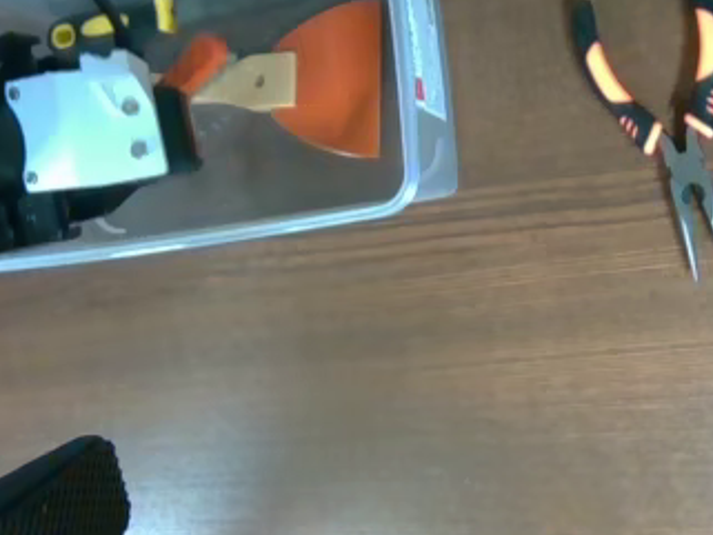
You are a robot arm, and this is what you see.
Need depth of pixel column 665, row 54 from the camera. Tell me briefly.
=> In this image, the depth of pixel column 665, row 54 is roughly 0.365 meters.
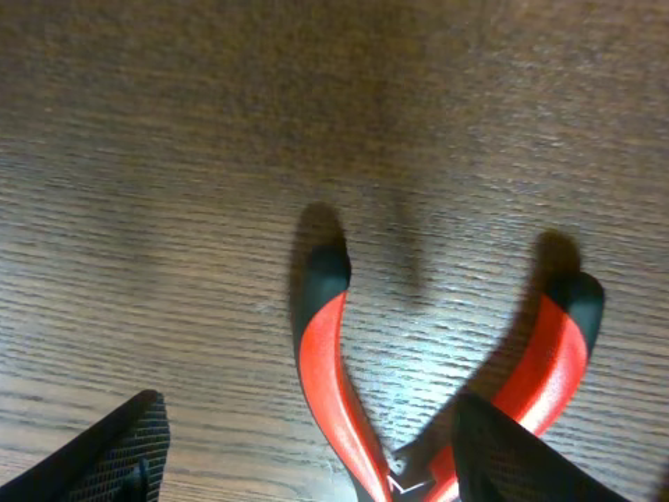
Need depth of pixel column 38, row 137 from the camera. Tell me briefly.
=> In this image, the depth of pixel column 38, row 137 is roughly 0.101 meters.
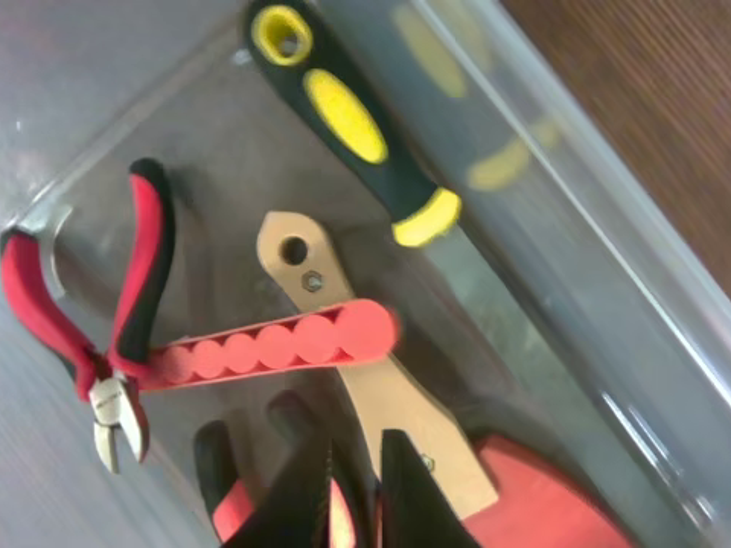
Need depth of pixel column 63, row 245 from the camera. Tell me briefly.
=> In this image, the depth of pixel column 63, row 245 is roughly 0.204 meters.
